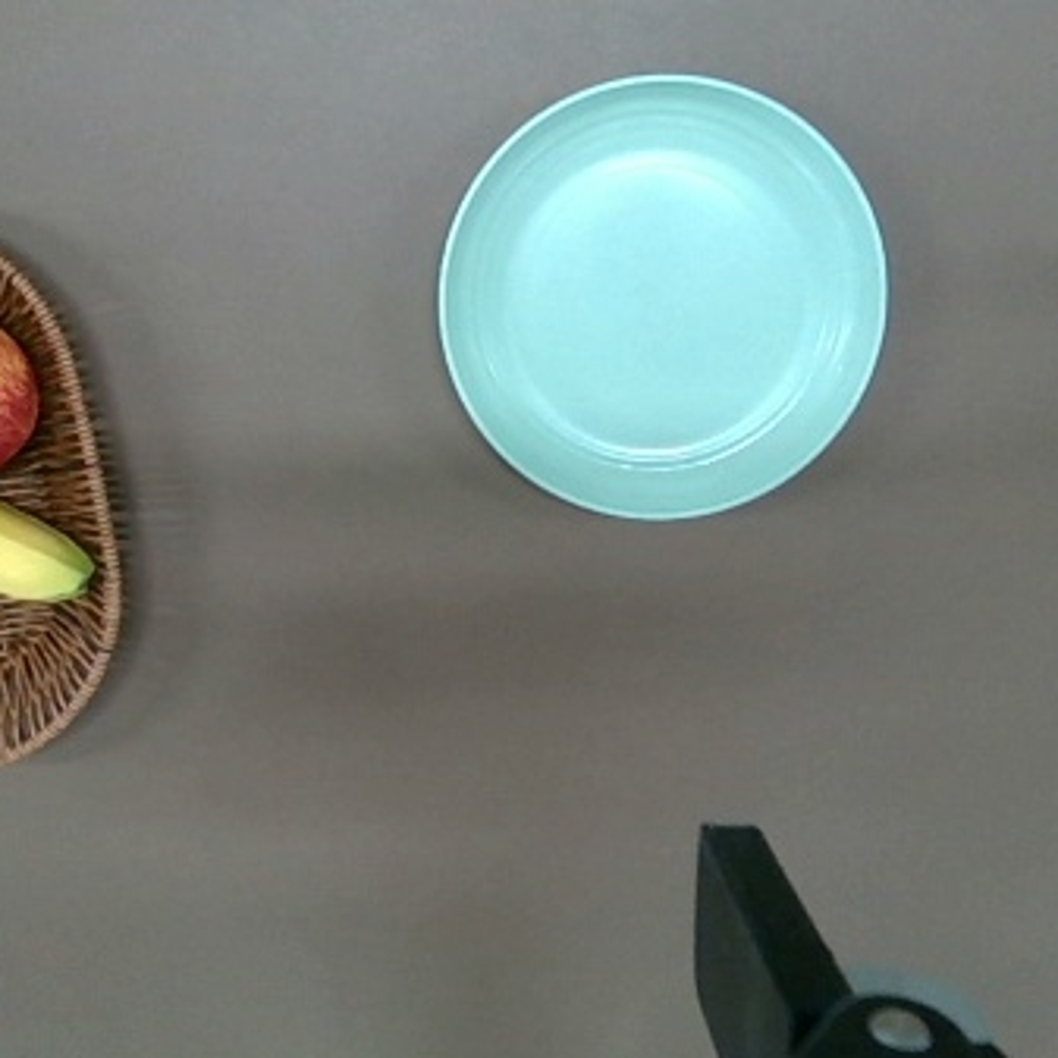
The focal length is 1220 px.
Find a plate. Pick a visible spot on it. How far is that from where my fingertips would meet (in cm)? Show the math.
Where the fingertips would meet: at (341, 850), depth ≈ 16.4 cm
Plate: at (663, 290), depth ≈ 55.7 cm
Ahead = object depth − fingertip depth = 55.7 − 16.4 = 39.3 cm
Right of the fingertips ≈ 12.3 cm
Down from the fingertips ≈ -10.8 cm
Total distance = √(ahead² + right² + down²) = √(39.3² + 12.3² + (-10.8)²) = 42.6 cm
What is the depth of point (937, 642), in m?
0.580
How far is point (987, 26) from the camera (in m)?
0.532
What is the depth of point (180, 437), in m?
0.586
